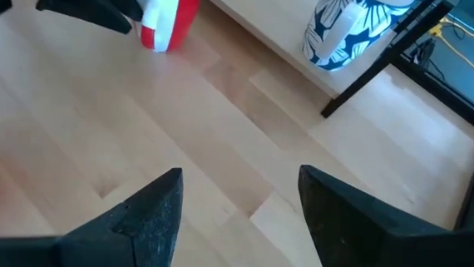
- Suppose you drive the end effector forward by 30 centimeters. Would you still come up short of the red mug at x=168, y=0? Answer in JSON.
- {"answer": false}
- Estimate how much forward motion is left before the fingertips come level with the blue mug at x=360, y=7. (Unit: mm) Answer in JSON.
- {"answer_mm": 190}
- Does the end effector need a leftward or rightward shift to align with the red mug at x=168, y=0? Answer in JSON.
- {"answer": "left"}
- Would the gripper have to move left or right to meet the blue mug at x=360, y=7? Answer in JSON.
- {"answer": "right"}
